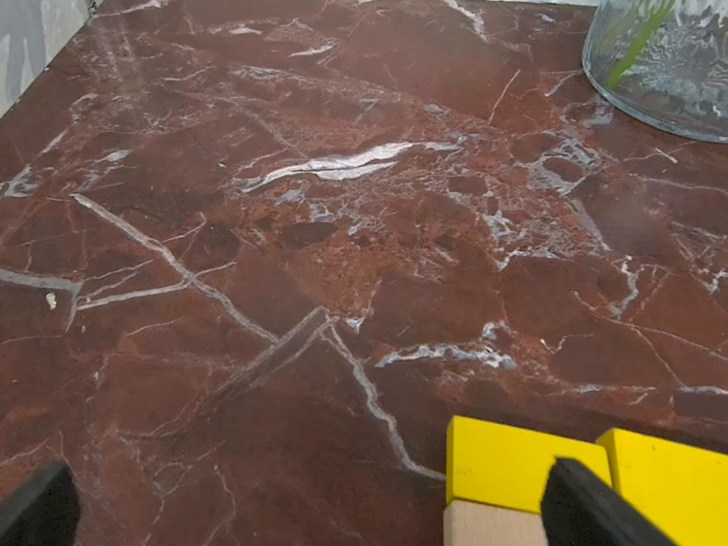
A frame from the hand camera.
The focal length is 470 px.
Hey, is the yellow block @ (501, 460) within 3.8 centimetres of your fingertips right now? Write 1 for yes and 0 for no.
0
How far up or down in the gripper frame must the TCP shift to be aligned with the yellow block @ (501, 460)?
down by 5.0 centimetres
